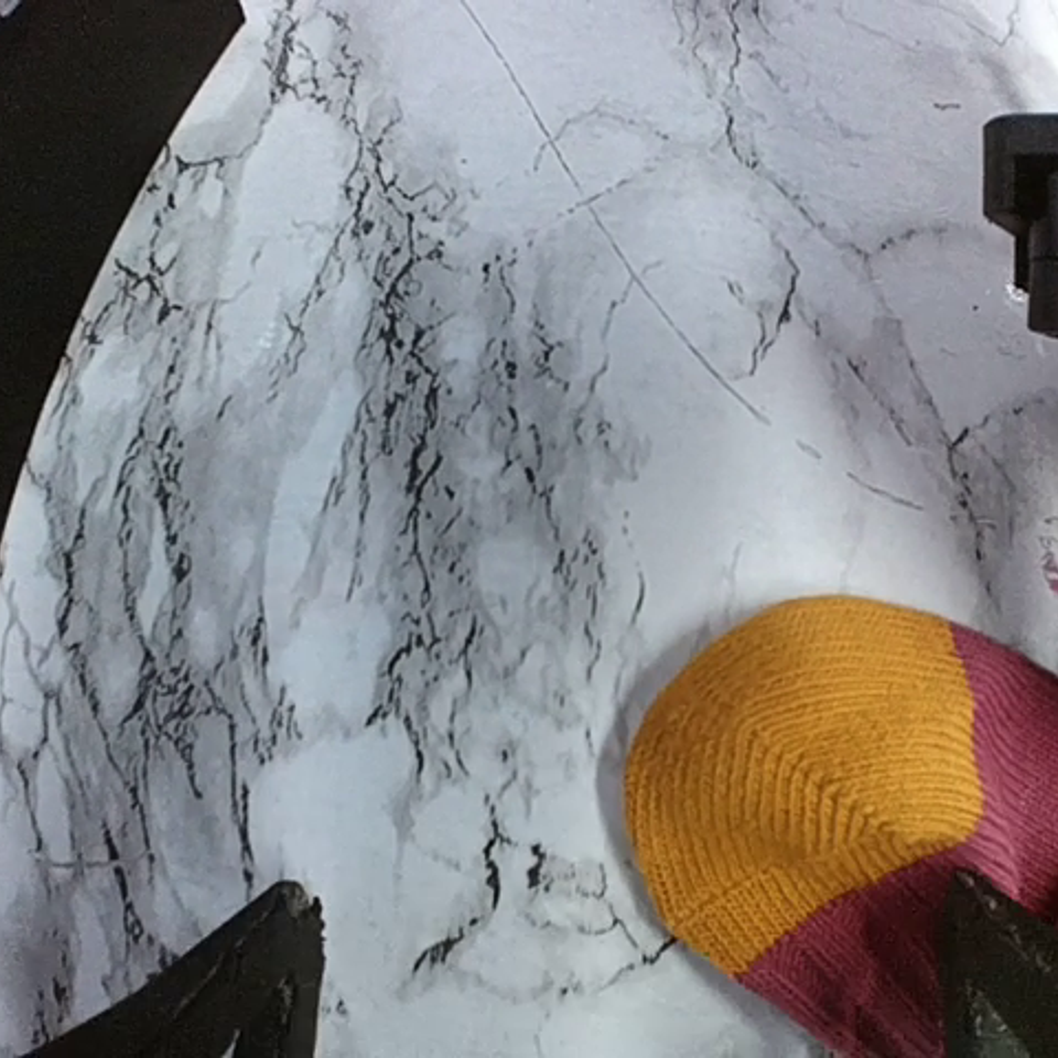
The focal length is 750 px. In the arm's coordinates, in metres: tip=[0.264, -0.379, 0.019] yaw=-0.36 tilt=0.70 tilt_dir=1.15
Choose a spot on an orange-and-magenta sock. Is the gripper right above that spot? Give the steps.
Orange-and-magenta sock: at (851, 750)
Going straight down, the gripper lands at: (622, 914)
Error right in the picture ≈ 0.031 m
Error up in the picture ≈ 0.025 m
Picture right, in the arm's axes = (cos(yaw), sin(yaw)) = (cos(-0.36), sin(-0.36)) = (0.936, -0.352)
Picture up, in the arm's axes = (-sin(yaw), cos(yaw)) = (0.352, 0.936)
Move = error right × picture right + error up × picture up = 0.031 × (0.936, -0.352) + 0.025 × (0.352, 0.936) = (0.038, 0.012) m
New position = tip + move = (0.264, -0.379) + (0.038, 0.012) = (0.302, -0.367) m
Length of the move = √(0.038² + 0.012²) = 0.040 m
Lined up (within 0.02 m)? 0.040 ≥ 0.02, so no
